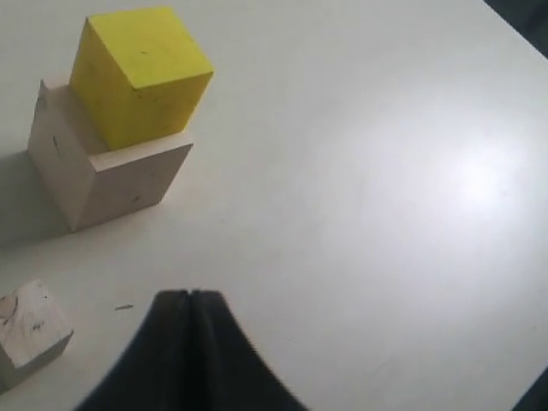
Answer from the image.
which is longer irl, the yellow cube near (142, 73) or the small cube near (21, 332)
The yellow cube
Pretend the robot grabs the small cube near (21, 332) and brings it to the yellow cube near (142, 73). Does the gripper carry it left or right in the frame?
Right
